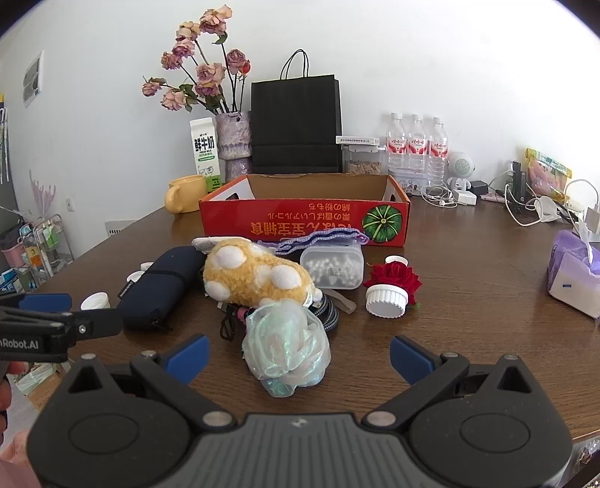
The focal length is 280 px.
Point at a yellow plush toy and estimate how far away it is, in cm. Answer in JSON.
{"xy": [255, 280], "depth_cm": 23.0}
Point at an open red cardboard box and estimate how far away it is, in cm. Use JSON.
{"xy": [303, 222], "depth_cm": 40.9}
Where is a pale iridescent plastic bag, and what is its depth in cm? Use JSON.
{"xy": [286, 347], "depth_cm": 17.2}
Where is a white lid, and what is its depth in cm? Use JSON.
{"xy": [386, 301], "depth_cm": 23.8}
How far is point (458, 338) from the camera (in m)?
0.232
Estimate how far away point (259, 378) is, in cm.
17.7
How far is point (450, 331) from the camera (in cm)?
24.2
